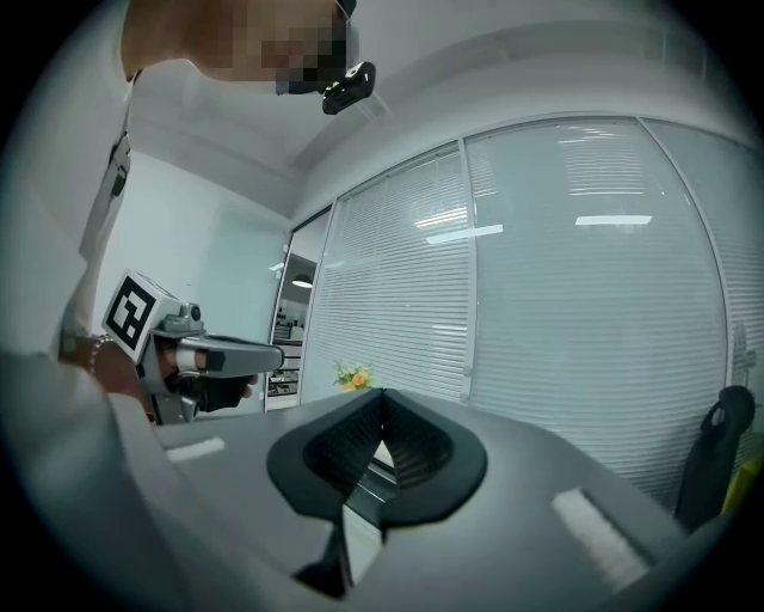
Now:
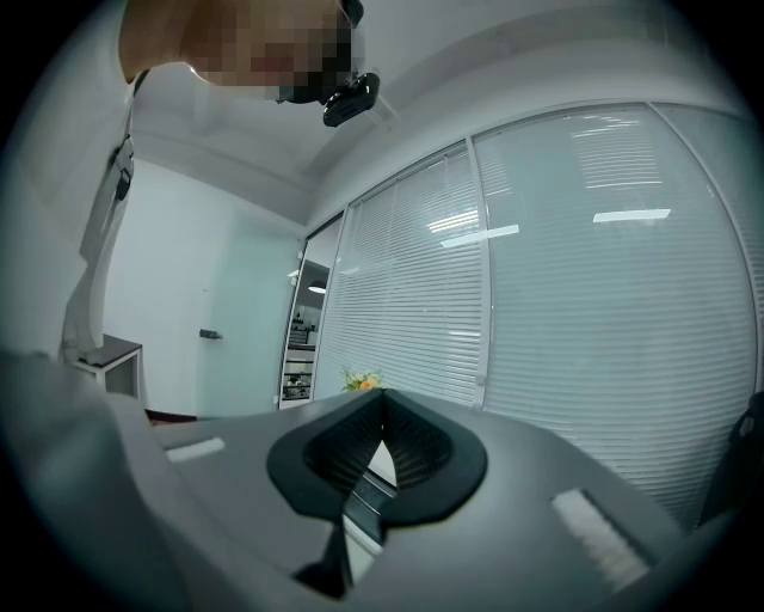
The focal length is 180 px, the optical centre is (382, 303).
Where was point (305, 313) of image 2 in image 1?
[287, 308]
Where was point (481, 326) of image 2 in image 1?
[468, 321]
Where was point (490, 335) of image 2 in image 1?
[475, 330]
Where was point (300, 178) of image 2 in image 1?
[287, 170]
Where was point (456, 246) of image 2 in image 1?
[444, 244]
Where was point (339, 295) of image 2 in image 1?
[326, 290]
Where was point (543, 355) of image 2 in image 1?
[525, 348]
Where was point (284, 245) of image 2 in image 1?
[269, 238]
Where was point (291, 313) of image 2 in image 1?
[276, 308]
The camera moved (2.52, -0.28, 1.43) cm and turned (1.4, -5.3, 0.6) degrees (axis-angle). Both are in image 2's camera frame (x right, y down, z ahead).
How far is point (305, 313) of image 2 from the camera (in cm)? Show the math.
Match in image 1: (287, 308)
Lens distortion: small
Corrected for the turn = (287, 308) rotated by (-1.4, 5.3, -0.6) degrees = (307, 313)
Disparity in x = 307 - 305 = 2 px, too small to triangulate
Depth ~ 223.3 cm
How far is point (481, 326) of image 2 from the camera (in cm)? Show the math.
Match in image 1: (468, 321)
Lens distortion: too large to triangulate
Depth ~ 55.8 cm
